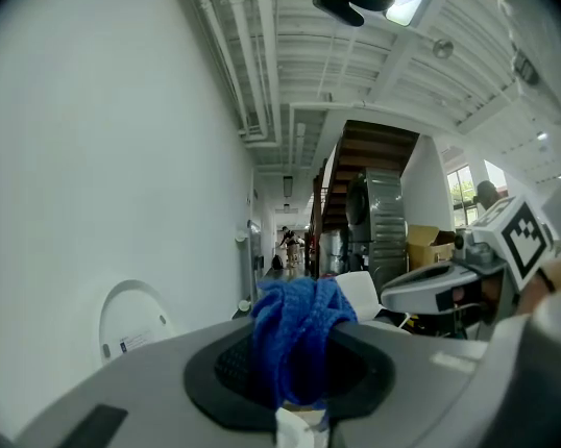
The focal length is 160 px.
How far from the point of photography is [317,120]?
203.7 cm

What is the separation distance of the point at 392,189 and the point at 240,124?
6.739 ft

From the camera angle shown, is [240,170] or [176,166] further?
[240,170]

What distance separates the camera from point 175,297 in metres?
0.679

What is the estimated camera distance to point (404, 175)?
235.6 cm

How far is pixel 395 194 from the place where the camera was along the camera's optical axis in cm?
157.4

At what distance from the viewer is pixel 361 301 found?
1119mm

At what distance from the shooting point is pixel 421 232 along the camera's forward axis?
4.707 ft

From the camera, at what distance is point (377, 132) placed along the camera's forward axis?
6.110 ft

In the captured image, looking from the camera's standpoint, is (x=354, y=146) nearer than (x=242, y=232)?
No

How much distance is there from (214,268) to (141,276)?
0.698 metres

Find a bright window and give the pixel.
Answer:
(462, 196)

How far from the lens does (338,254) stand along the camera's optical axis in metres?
2.344

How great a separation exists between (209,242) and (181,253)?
0.335m

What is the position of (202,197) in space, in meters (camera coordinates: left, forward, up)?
(0.552, 1.057, 0.195)

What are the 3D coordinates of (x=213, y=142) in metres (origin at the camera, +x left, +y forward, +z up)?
(0.562, 1.204, 0.698)

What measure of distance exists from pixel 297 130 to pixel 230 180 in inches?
44.75

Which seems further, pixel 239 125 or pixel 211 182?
pixel 239 125
